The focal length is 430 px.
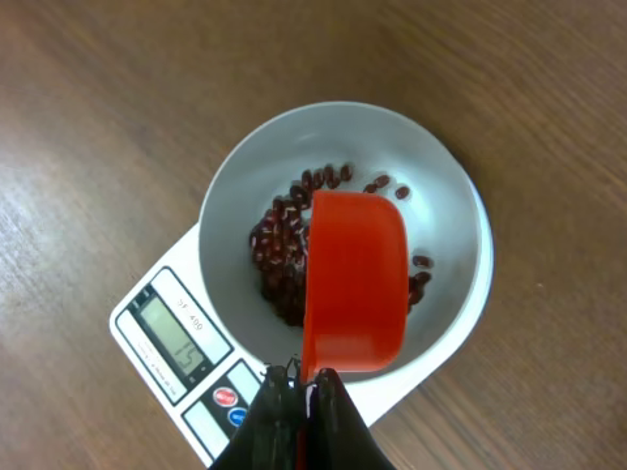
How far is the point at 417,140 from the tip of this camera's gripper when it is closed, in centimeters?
12.5

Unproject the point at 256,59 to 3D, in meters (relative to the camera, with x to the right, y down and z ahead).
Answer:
(-0.039, -0.121, 0.290)

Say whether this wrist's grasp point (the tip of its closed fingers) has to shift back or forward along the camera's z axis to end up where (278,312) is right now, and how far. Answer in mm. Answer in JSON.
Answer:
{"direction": "forward", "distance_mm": 116}

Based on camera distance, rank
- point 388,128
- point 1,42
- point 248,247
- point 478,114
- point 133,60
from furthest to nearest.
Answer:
point 1,42
point 133,60
point 478,114
point 248,247
point 388,128

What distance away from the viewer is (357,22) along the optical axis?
280 millimetres

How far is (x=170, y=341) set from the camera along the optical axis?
0.843 feet

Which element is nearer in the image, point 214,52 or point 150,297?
point 150,297

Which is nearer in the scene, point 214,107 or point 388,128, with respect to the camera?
point 388,128

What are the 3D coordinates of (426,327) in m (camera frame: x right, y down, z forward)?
(0.051, 0.041, 0.191)

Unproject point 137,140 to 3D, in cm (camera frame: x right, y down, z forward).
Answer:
(-12.5, -6.7, 30.0)

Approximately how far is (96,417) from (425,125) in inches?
11.26

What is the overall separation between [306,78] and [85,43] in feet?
0.586

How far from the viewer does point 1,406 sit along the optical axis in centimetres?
29.5

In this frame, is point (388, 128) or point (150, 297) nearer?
point (388, 128)

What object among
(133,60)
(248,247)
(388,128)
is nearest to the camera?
(388,128)

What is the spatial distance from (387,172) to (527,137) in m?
0.098

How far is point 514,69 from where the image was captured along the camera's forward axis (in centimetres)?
25.6

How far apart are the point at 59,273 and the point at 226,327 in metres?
0.186

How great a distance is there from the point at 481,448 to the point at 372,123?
0.186 m

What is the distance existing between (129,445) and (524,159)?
0.304 m

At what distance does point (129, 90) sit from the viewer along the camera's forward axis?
12.06 inches

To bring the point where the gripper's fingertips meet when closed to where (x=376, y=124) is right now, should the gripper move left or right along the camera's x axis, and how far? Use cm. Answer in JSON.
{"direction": "right", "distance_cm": 2.9}

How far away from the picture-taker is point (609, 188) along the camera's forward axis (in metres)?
0.238

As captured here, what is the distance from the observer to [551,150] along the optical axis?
9.70 inches

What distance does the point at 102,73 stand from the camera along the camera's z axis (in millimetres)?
313

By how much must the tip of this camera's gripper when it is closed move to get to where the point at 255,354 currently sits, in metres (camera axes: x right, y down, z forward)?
(-0.024, 0.016, 0.084)

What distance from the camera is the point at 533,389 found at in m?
0.232
